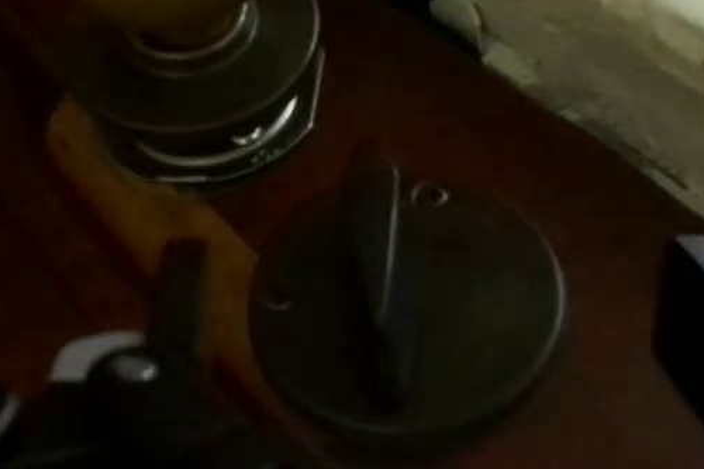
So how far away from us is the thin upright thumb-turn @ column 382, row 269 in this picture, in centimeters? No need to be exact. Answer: Roughly 19 cm.
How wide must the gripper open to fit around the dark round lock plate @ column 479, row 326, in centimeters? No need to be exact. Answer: I'd put it at 6 cm.
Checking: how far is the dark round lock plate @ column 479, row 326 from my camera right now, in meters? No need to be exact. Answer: 0.20 m.
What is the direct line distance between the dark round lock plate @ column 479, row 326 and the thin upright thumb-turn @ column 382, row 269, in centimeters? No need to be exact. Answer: Looks like 3 cm.
